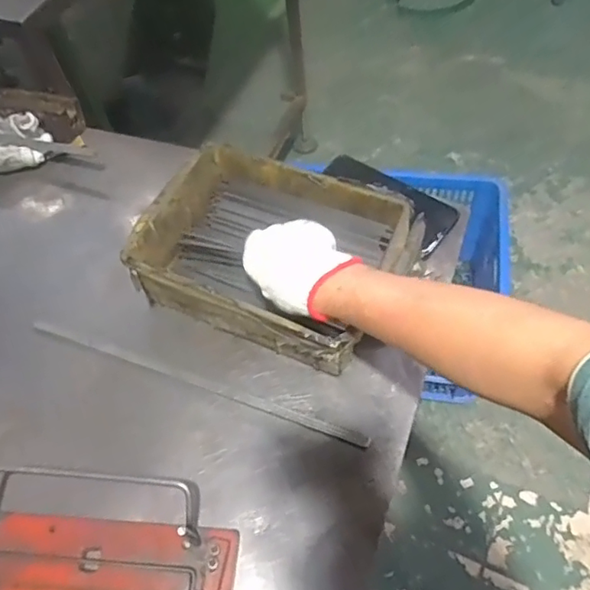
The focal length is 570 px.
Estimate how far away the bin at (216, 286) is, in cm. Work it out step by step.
Edges: (171, 179), (405, 272)
Real size ≈ 25.5 cm
Apparent size = √((405 - 171)² + (272 - 179)²) = 252 px
Depth = focal length · real size / apparent size = 570 · 25.5 / 252 = 57.7 cm
